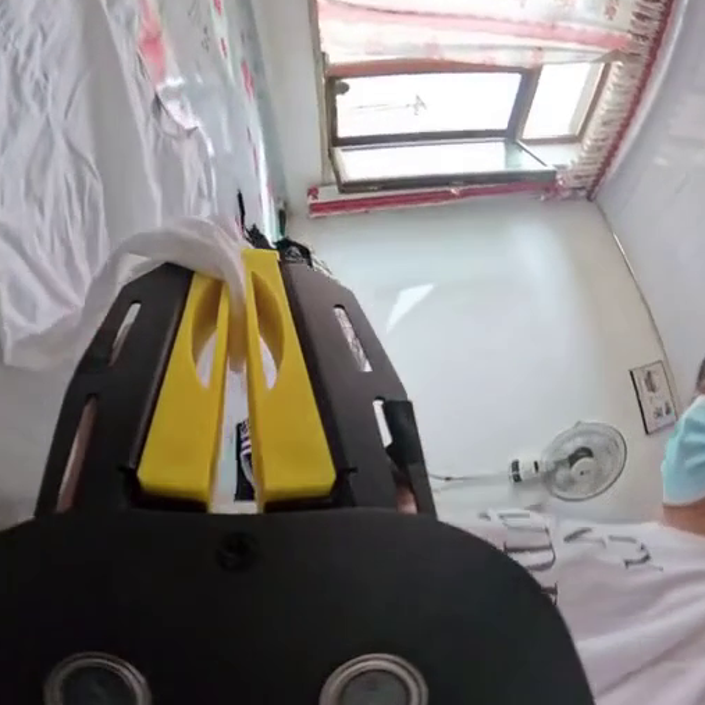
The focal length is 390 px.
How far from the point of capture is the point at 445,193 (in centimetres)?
318.6

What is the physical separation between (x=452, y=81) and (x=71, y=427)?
11.192ft

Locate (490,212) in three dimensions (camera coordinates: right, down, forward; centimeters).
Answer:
(136.8, -124.7, 356.1)

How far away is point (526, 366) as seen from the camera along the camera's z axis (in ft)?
10.250

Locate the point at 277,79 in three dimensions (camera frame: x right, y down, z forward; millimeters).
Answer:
(-390, -1657, 1991)

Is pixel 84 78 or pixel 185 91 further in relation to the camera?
pixel 185 91

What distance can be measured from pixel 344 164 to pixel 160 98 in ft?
8.769

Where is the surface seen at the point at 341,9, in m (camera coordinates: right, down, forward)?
(0.064, -1.938, 1.710)

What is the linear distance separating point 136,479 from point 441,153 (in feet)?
12.184

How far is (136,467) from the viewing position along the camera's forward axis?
0.207ft

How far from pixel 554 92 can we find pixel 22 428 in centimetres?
415.8

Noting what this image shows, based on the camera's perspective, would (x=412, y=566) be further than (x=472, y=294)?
No

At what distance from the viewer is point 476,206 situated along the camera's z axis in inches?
140.09

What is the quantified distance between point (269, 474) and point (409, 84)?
3.227 metres

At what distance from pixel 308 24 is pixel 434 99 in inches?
55.74

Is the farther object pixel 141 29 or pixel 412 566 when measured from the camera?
pixel 141 29

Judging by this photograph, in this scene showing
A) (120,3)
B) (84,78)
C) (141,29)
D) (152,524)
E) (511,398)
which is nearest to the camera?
(152,524)

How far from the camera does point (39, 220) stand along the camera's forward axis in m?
0.227

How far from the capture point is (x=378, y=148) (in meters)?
3.029

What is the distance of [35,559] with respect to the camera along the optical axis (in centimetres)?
4.3

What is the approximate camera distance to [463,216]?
3515 millimetres

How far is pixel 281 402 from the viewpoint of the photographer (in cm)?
7.9

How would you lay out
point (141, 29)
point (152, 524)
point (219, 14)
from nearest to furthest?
point (152, 524) → point (141, 29) → point (219, 14)
